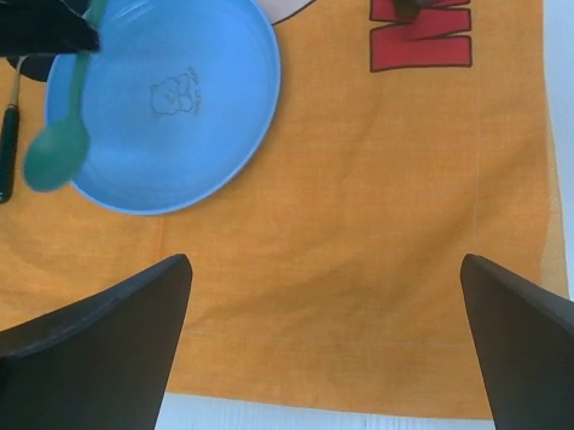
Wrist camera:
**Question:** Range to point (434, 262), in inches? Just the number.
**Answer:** 12.3

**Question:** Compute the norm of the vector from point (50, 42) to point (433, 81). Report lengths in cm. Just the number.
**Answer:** 24.2

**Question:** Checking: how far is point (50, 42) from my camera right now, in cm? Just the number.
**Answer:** 25.2

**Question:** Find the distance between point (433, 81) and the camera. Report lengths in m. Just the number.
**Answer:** 0.331

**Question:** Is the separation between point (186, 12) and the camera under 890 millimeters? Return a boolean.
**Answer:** True

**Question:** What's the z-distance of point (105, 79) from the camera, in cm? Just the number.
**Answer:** 40.9

